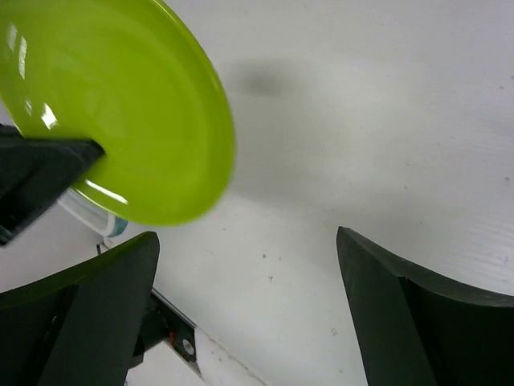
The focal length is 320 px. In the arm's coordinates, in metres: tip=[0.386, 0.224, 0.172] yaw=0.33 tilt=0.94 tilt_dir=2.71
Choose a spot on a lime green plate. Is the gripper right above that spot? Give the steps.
Lime green plate: pixel (112, 104)
Where the gripper would land: (378, 183)
Gap right in the image ≈ -0.097 m
Gap up in the image ≈ 0.061 m
Image right, in the arm's axes = (cos(yaw), sin(yaw)) = (cos(0.33), sin(0.33)) = (0.946, 0.324)
Image up, in the arm's axes = (-sin(yaw), cos(yaw)) = (-0.324, 0.946)
Move = gap right · image right + gap up · image up = -0.097 · (0.946, 0.324) + 0.061 · (-0.324, 0.946) = (-0.112, 0.026) m
Goal = tip + move = (0.386, 0.224) + (-0.112, 0.026) = (0.274, 0.250) m
Length of the move = √((-0.112)² + 0.026²) = 0.115 m
Lined up (within 0.02 m)? 0.115 ≥ 0.02, so no
